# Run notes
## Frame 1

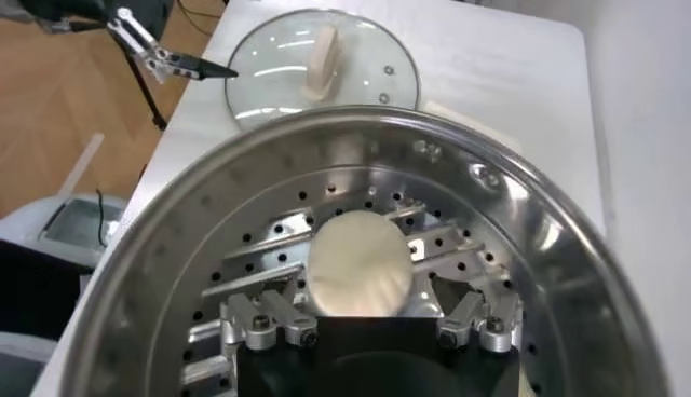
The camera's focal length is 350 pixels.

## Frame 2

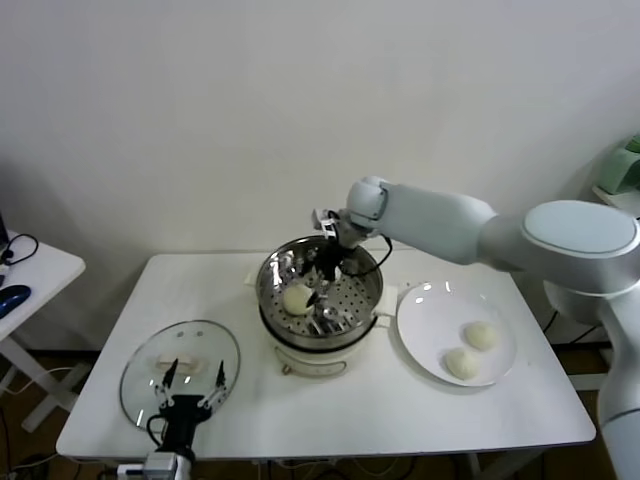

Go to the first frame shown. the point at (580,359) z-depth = 0.220 m
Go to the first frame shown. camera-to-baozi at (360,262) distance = 0.232 m
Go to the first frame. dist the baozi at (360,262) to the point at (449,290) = 0.060 m
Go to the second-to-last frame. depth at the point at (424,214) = 0.286 m
